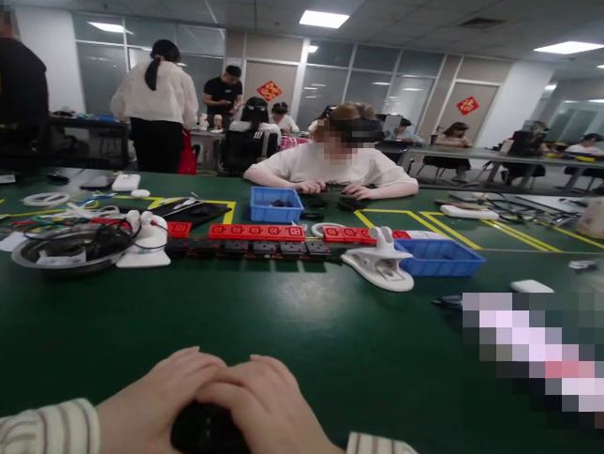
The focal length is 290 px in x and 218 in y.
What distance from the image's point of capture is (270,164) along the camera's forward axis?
111.5cm

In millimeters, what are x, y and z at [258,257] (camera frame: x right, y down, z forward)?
(-82, 73, 554)

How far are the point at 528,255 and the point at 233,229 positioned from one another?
27.23 inches

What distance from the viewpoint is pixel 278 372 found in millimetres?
272

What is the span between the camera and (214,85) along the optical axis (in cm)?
313.7

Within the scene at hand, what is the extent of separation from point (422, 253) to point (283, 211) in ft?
1.064

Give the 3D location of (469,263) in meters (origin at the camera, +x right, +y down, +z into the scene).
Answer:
(0.306, 0.084, 0.591)

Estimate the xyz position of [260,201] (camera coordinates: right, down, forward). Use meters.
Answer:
(-0.123, -0.103, 0.850)

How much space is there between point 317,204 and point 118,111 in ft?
6.104

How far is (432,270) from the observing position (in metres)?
0.584

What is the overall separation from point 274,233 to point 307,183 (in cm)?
41.2

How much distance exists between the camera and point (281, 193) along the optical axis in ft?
2.885

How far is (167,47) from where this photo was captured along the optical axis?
5.261ft

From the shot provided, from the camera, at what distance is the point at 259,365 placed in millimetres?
269

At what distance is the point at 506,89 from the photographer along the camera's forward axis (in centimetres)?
598.1

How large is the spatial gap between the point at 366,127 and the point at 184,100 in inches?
57.78

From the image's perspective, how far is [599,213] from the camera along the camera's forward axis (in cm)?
91.7

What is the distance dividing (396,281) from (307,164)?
2.495 feet
